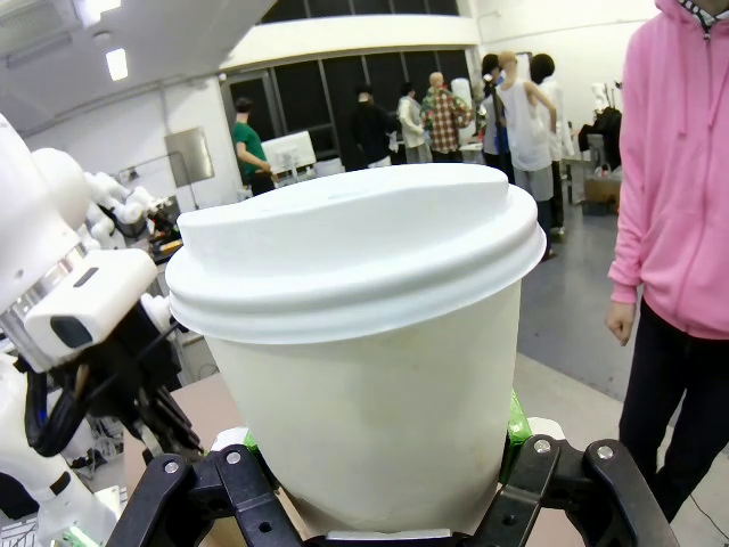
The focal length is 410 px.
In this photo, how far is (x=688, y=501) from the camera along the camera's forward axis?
3.434 feet

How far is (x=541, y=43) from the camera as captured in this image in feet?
18.744

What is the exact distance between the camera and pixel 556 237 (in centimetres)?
359.9

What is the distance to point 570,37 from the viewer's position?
525.7 centimetres

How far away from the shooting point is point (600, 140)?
3606 mm

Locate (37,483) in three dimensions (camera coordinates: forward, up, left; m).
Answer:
(0.520, -0.368, 0.603)

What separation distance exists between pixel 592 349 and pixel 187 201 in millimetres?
5518

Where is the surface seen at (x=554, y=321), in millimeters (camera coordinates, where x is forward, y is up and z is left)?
(2420, -244, -1183)

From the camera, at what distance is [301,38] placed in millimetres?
5507

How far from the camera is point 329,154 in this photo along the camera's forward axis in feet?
20.743

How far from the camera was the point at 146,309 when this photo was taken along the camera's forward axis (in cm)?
27.3

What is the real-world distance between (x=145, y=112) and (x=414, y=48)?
14.594ft

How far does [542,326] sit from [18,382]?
2525 mm

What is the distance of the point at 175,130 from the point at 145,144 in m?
0.495

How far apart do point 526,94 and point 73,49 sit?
3.649 metres

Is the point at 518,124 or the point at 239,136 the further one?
the point at 239,136

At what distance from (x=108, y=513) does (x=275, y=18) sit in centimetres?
644.1

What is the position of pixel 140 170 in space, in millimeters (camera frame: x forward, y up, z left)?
(5208, 1613, 3220)

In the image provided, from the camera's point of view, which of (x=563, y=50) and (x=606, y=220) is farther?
(x=563, y=50)

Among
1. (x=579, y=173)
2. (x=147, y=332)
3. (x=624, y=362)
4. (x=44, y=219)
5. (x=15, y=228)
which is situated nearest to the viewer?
(x=15, y=228)

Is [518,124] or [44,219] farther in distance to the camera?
[518,124]

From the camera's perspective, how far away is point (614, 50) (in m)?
4.743

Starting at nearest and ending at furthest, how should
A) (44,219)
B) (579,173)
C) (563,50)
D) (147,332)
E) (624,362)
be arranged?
(44,219), (147,332), (624,362), (579,173), (563,50)
